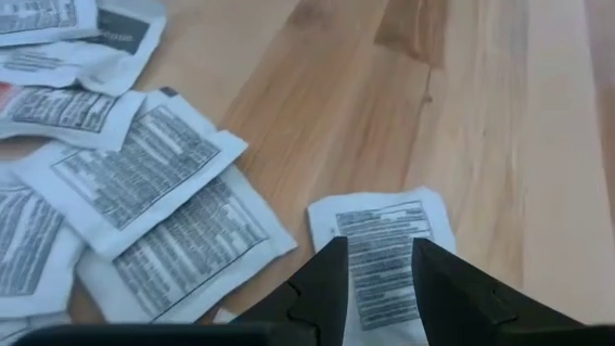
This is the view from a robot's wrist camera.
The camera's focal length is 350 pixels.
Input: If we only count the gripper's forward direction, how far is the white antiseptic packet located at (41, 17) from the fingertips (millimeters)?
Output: To be level with the white antiseptic packet located at (41, 17), the gripper must still advance 51 mm.
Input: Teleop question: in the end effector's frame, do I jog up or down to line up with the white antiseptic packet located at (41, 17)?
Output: In the end effector's frame, the vertical direction toward the white antiseptic packet located at (41, 17) is up.
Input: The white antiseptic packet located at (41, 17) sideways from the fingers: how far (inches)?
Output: The lateral offset of the white antiseptic packet located at (41, 17) from the gripper fingertips is 5.0 in left.
